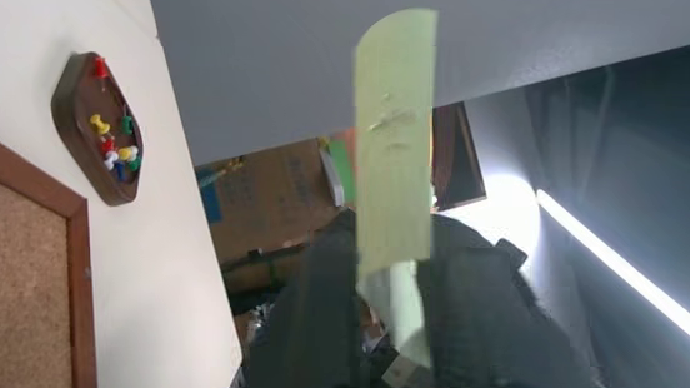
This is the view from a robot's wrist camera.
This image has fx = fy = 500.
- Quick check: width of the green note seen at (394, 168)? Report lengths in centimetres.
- The span of the green note seen at (394, 168) from edge to edge is 1.3cm.
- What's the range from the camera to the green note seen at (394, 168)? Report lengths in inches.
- The range from the camera to the green note seen at (394, 168) is 3.1in.
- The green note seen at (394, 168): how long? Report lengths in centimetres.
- From one end to the other, the green note seen at (394, 168) is roughly 4.4cm.
